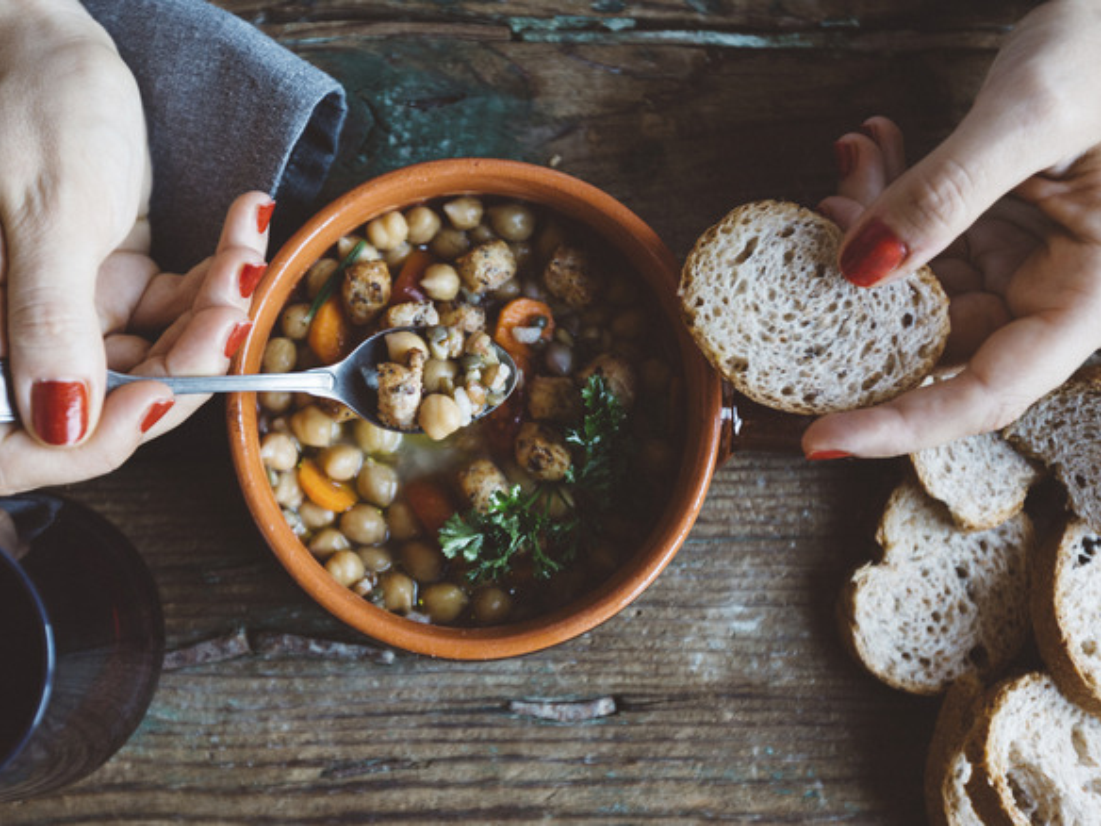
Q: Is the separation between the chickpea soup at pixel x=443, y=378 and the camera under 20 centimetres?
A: nope
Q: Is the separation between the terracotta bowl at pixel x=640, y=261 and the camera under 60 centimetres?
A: yep
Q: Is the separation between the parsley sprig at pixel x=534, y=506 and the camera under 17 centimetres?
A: nope
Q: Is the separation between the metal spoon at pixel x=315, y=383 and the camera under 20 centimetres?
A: nope
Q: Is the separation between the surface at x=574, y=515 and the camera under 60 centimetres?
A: yep
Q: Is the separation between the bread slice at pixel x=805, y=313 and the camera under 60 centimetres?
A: yep
